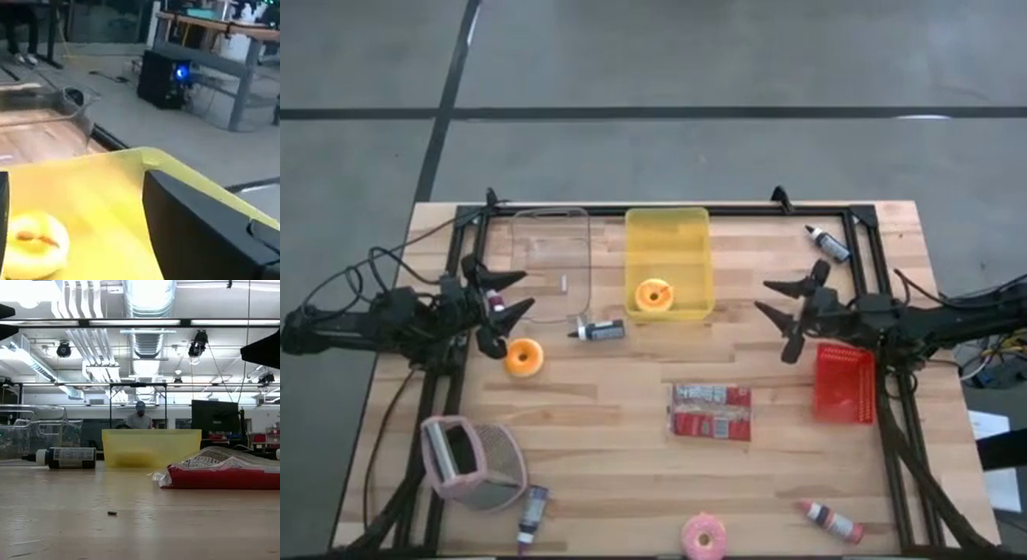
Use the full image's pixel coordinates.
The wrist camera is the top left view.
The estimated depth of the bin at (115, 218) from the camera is 451 millimeters.
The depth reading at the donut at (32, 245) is 334 millimeters.
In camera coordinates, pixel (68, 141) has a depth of 630 millimeters.
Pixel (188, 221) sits 84 millimeters from the camera.
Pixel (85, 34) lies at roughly 4911 millimeters from the camera.
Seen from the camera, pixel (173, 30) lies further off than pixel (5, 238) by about 3710 millimeters.
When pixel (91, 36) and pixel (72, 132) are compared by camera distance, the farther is pixel (91, 36).
